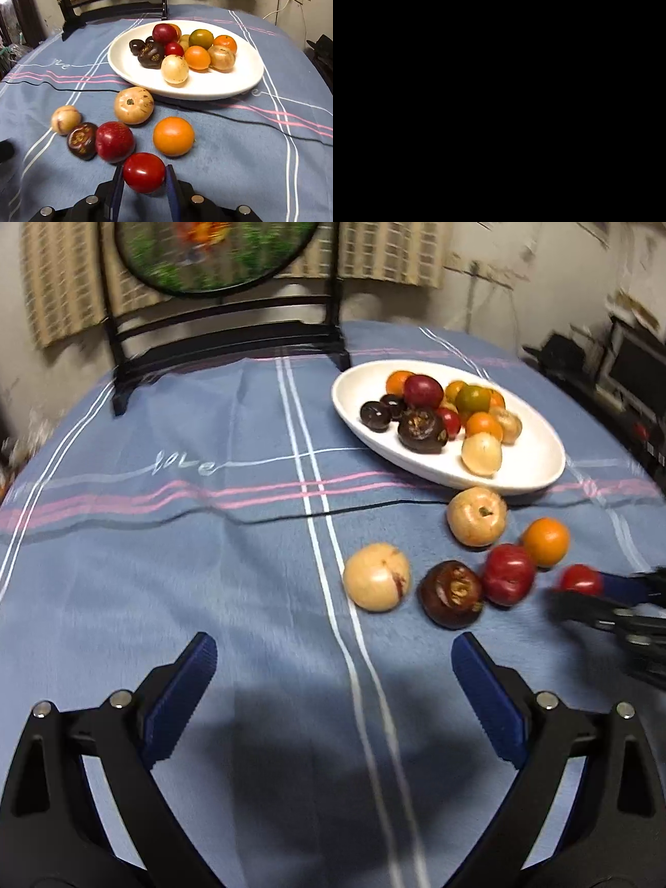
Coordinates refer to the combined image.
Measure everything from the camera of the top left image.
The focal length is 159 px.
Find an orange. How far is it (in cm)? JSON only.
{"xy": [173, 135], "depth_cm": 13.4}
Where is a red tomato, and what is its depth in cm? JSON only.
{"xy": [144, 172], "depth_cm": 10.5}
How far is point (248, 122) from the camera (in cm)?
15.8
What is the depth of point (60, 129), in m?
0.174
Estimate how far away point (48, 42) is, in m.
0.427
